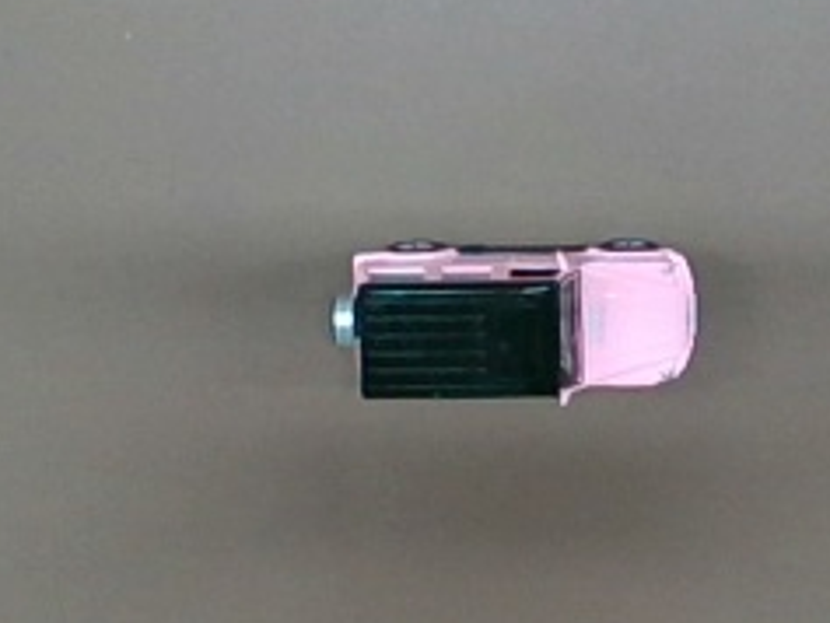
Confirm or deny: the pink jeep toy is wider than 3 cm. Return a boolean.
true

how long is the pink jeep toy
12.8 cm

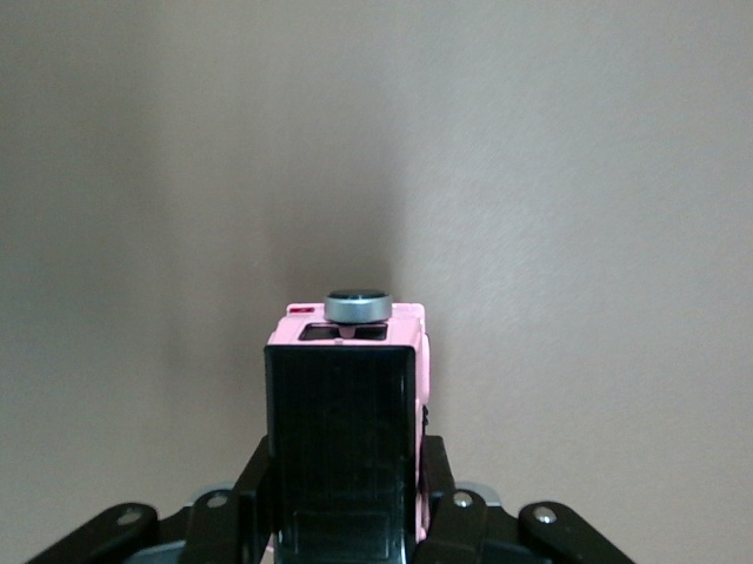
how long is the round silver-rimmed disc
1.9 cm

